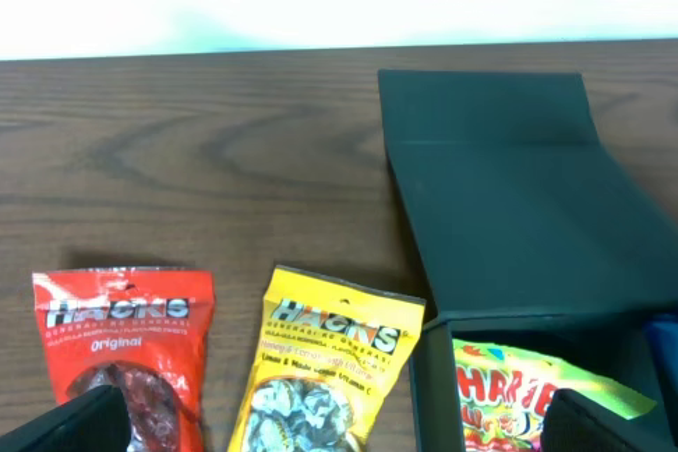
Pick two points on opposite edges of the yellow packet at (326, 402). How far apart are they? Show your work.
True size ≈ 8.5 cm
Opposite edges: (248, 383), (376, 414)
Size in the image = √((376 − 248)² + (414 − 383)²) = 132 px
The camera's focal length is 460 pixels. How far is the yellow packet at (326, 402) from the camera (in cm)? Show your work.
Depth = focal length × true size ÷ size in the image = 460 × 8.5 ÷ 132 = 29.6 cm
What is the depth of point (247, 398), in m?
0.295
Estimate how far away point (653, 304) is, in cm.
28.4
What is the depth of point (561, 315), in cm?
27.9
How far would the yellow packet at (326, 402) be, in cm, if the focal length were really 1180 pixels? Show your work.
Depth = focal length × true size ÷ size in the image = 1180 × 8.5 ÷ 132 = 76.0 cm
